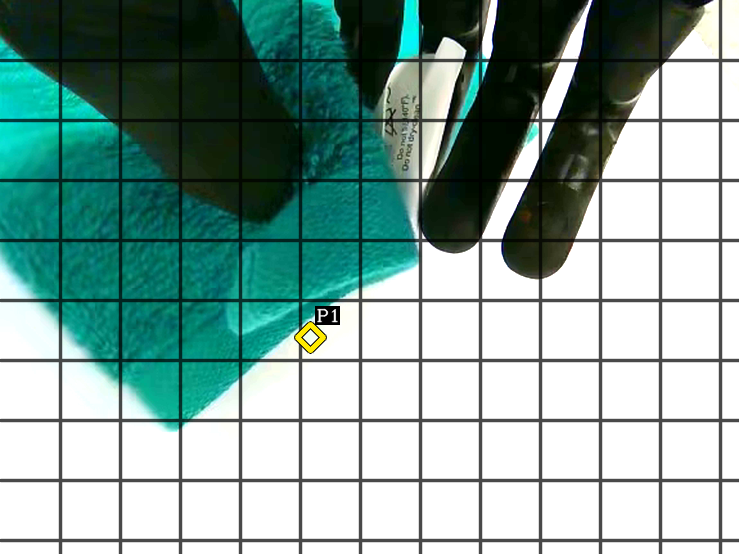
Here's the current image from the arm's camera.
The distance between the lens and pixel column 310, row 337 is 17 cm.
